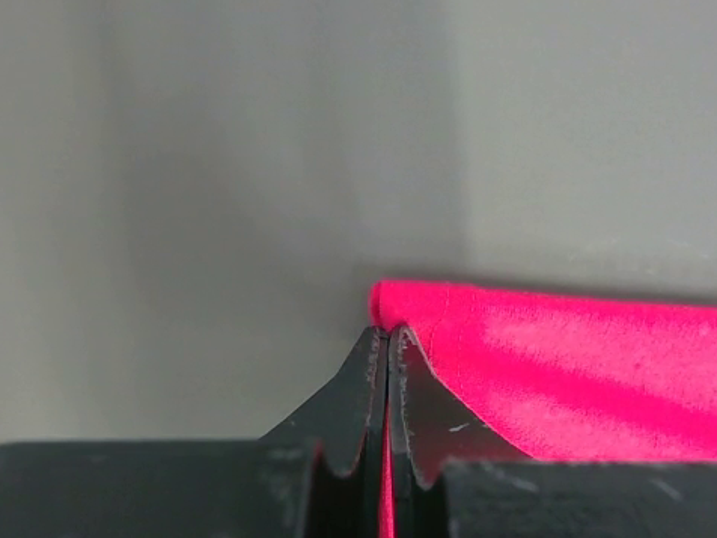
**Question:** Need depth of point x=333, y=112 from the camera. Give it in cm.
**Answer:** 14.2cm.

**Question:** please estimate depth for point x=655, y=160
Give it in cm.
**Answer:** 14.5cm.

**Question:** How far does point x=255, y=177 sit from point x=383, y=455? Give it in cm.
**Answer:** 8.8cm.

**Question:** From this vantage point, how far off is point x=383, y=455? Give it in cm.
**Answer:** 7.5cm.

